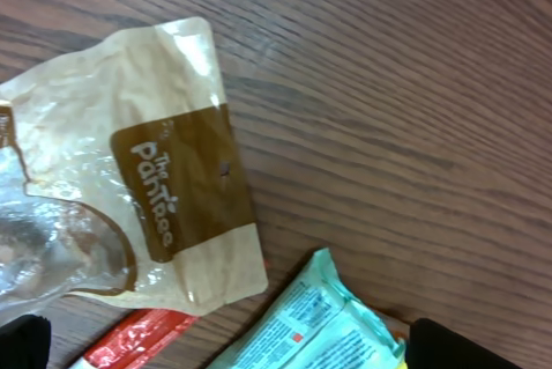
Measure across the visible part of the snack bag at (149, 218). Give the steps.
Real size: about 14.8 cm
Endpoints: (84, 50), (185, 311)
Size in pixels = sqrt((185 - 84)^2 + (311 - 50)^2) = 280 px
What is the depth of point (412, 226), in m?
0.231
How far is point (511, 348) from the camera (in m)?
0.270
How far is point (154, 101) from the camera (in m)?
0.180
